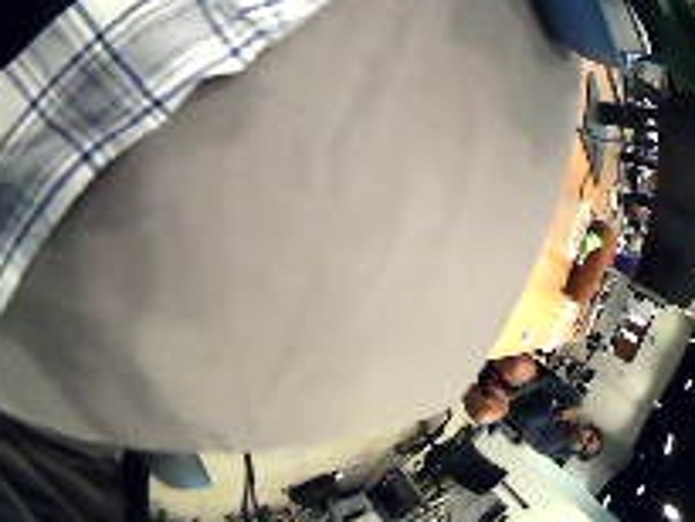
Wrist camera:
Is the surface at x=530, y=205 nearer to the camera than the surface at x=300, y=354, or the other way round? The surface at x=300, y=354
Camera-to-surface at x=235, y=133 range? 9.1 cm
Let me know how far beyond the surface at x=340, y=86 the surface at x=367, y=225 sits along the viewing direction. 3.0 cm
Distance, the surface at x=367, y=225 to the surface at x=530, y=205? 16.7 cm
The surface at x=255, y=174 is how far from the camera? 10.0 cm
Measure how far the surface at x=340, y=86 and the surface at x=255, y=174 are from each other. 5.5 cm
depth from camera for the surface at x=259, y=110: 9.2 cm
